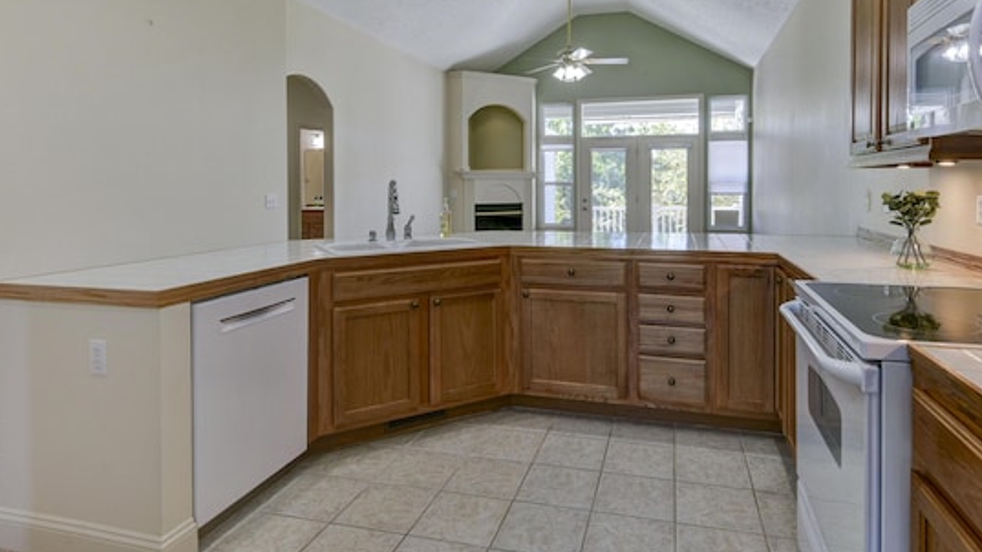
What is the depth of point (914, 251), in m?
2.162
